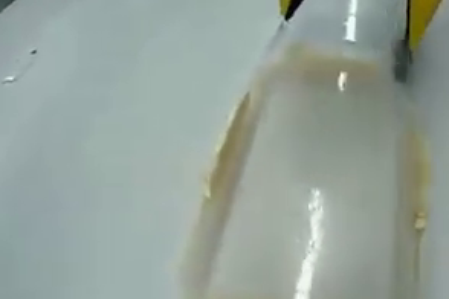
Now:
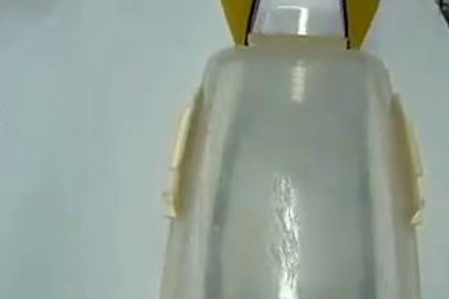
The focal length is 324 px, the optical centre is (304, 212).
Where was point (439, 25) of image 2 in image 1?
out of view
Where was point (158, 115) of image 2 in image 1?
[194, 51]
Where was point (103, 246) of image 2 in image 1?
[110, 155]
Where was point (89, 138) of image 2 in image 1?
[123, 69]
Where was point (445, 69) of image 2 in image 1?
out of view
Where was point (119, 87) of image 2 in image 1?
[161, 33]
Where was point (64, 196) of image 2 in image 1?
[86, 115]
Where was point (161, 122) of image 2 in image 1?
[196, 56]
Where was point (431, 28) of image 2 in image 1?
out of view
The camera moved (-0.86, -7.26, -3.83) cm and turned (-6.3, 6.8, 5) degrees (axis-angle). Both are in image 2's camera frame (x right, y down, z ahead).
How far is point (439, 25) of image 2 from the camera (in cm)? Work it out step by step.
Same point in image 1: out of view, so can't triangulate
Estimated depth ≈ 34.3 cm
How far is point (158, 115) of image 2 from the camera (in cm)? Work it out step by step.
Same point in image 1: (194, 51)
Lens distortion: too large to triangulate
Estimated depth ≈ 25.8 cm
